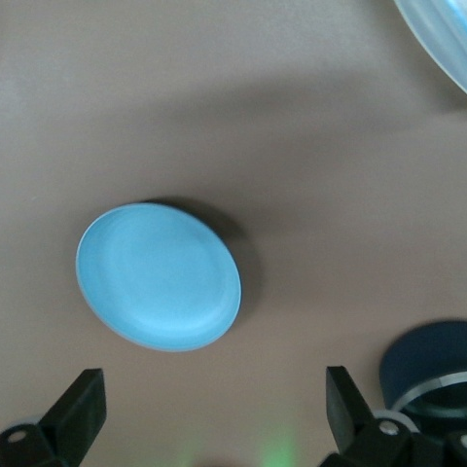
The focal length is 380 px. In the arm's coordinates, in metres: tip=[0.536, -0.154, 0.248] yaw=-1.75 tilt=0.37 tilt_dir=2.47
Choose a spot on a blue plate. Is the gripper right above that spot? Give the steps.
Blue plate: pixel (158, 276)
Spot straight below the gripper: (273, 187)
Offset right in the image ≈ -0.137 m
Offset up in the image ≈ -0.119 m
Image right, in the arm's axes = (cos(yaw), sin(yaw)) = (cos(-1.75), sin(-1.75)) = (-0.178, -0.984)
Image up, in the arm's axes = (-sin(yaw), cos(yaw)) = (0.984, -0.178)
Move = offset right × image right + offset up × image up = -0.137 × (-0.178, -0.984) + (-0.119) × (0.984, -0.178) = (-0.093, 0.156) m
Target = tip + move = (0.536, -0.154) + (-0.093, 0.156) = (0.443, 0.002) m
Length of the move = √((-0.093)² + 0.156²) = 0.182 m
Lined up (within 0.02 m)? 0.182 ≥ 0.02, so no
